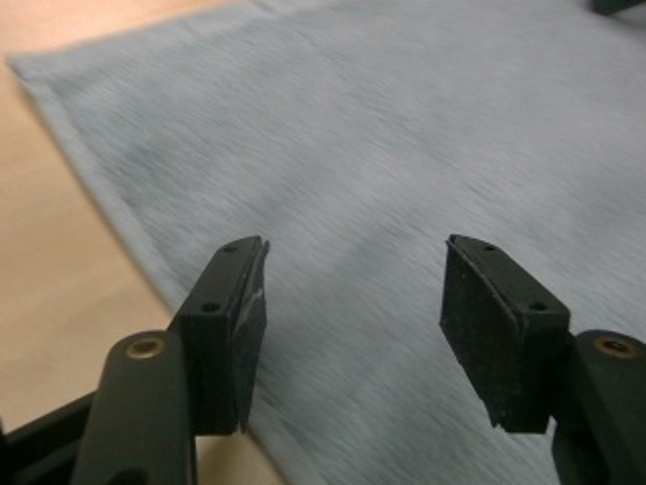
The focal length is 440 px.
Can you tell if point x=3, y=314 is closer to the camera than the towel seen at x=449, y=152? yes
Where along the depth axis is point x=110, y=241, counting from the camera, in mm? 130 mm
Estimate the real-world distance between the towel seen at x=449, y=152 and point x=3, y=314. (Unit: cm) 16.2 cm
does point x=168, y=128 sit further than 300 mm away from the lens no
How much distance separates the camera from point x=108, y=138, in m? 0.149 m
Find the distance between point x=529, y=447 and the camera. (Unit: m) 0.105 m
